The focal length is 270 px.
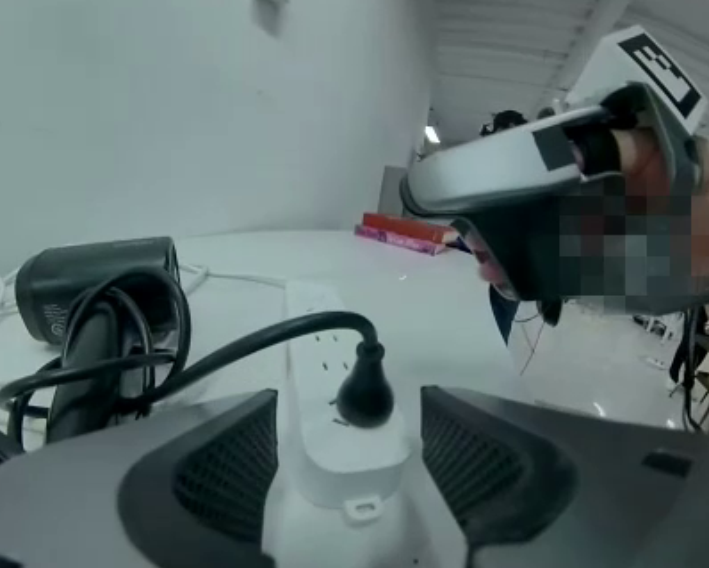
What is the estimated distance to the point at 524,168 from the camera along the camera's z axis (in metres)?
0.095

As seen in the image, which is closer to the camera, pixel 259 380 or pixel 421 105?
pixel 259 380

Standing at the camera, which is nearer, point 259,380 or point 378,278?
point 259,380

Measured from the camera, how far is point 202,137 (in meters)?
0.417

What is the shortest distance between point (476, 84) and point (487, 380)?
3990 mm

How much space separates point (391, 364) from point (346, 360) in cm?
6.7

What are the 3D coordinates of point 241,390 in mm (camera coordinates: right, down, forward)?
(-74, 72, 165)

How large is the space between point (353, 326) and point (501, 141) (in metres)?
0.099

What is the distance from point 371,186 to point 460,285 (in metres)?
0.944

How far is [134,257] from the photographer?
0.152 m

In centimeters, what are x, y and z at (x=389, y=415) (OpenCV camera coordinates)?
(1.7, 6.3, 12.2)

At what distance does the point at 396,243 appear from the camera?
727 millimetres

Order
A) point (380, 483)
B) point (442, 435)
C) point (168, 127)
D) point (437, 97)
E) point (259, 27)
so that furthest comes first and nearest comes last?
point (437, 97) > point (259, 27) > point (168, 127) > point (380, 483) > point (442, 435)

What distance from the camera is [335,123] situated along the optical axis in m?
0.811

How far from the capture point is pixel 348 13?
2.113ft

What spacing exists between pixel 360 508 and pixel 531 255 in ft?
0.516

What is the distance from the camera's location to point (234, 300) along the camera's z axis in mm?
277

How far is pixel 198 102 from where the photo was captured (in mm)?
379

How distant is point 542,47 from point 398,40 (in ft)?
6.468

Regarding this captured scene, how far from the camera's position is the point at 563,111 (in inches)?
4.84

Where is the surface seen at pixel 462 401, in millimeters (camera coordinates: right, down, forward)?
(34, 37, 78)

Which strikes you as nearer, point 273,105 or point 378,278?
point 378,278

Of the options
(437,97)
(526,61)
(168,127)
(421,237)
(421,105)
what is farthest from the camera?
(437,97)
